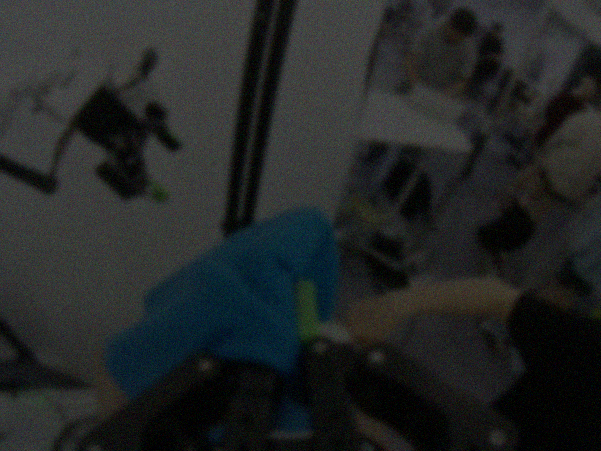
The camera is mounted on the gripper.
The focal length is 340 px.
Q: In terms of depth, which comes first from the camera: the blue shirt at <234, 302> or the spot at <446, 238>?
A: the blue shirt at <234, 302>
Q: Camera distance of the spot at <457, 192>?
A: 3.16 meters
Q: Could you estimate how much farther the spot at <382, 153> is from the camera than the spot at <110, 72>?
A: 2.58 meters
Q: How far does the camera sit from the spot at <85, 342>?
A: 1.08 meters
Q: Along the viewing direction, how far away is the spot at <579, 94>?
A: 2.15 meters
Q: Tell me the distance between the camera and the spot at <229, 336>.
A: 0.11 meters
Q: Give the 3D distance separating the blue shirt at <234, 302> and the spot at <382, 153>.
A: 2.93 meters
